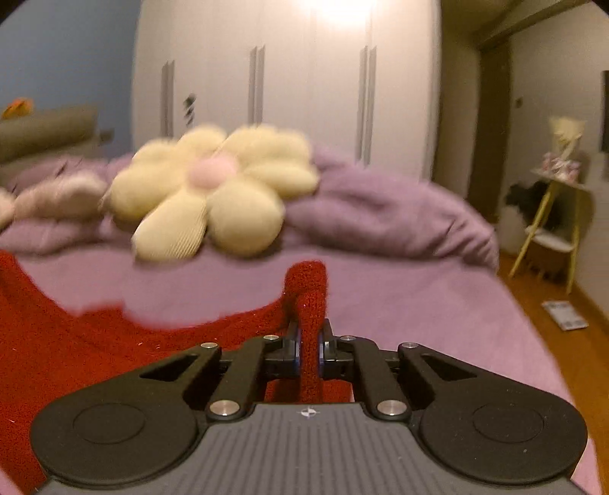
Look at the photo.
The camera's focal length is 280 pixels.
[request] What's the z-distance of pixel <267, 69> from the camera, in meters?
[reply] 1.78 meters
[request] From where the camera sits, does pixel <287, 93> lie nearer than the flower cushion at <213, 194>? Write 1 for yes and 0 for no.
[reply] 0
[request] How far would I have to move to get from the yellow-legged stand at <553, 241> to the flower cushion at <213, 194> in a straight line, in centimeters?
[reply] 196 centimeters
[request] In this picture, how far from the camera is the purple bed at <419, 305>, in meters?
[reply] 0.42 meters
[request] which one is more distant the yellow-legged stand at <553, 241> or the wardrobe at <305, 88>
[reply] The wardrobe
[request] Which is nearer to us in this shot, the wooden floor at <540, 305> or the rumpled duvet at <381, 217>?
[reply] The rumpled duvet
